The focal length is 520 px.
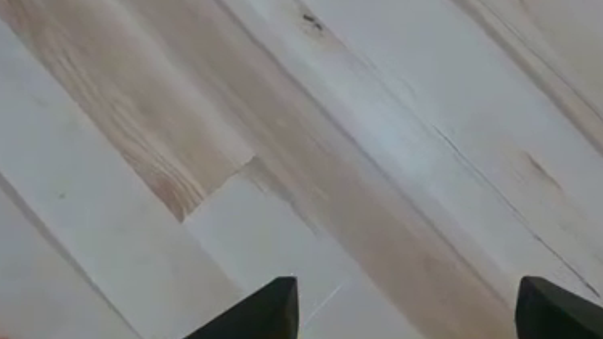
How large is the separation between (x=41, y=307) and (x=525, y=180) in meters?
0.215

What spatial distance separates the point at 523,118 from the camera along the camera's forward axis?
22.3cm

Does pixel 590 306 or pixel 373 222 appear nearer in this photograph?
pixel 590 306

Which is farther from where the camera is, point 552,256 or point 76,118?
point 76,118

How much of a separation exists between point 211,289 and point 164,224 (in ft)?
0.115

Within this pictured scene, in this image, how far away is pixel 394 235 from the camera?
220mm

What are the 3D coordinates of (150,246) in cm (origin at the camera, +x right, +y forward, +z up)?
(-6.4, 23.1, -3.3)

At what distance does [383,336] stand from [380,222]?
0.048 m

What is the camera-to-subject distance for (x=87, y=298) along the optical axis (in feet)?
0.754

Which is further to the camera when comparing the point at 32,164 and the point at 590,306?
the point at 32,164

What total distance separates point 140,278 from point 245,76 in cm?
9.9

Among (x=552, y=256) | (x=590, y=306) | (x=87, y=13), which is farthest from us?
(x=87, y=13)

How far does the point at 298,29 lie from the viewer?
242 mm

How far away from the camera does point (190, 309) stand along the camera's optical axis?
224 millimetres

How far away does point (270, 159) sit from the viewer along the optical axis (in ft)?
0.762

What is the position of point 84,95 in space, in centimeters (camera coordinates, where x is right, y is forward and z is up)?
(-9.5, 24.7, 3.2)

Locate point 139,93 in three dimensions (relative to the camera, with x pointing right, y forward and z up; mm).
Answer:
(-71, 244, 33)

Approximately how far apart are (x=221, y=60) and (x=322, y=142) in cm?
5.9

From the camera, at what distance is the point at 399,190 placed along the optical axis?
22.3 cm

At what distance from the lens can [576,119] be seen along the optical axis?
220 millimetres

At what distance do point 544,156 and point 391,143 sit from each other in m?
0.067

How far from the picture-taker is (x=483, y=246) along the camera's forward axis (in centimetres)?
21.5

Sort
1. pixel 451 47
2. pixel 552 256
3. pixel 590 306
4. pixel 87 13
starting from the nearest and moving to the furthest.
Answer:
pixel 590 306, pixel 552 256, pixel 451 47, pixel 87 13
